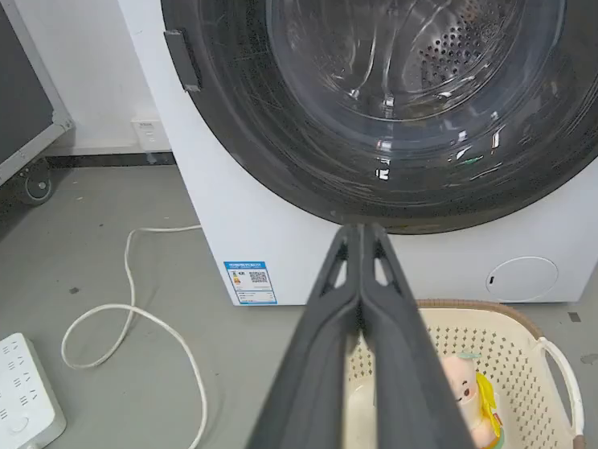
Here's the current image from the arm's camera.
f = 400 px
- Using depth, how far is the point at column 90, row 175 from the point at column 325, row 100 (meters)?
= 1.07
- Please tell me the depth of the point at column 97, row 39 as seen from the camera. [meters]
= 1.07
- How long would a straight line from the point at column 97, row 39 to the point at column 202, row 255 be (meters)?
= 0.64
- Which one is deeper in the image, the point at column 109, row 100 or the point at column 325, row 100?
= point at column 109, row 100
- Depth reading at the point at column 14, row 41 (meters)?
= 1.07
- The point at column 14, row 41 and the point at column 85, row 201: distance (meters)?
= 0.43
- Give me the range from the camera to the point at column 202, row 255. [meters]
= 0.92
